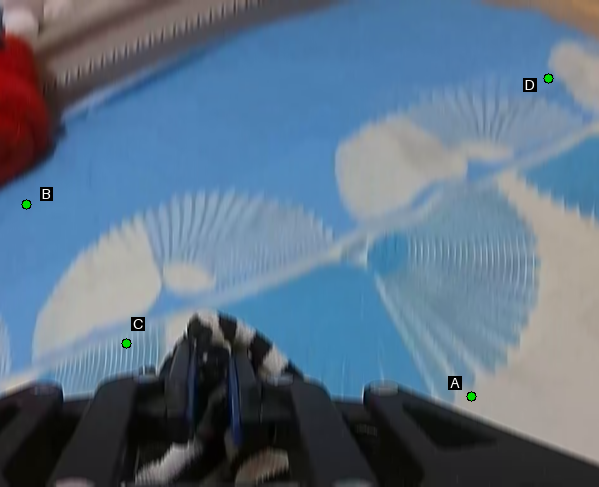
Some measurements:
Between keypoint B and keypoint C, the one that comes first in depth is keypoint C.
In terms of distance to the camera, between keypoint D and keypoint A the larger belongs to keypoint D.
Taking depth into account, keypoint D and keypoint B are 70 centimeters apart.
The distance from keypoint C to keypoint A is 25 centimeters.
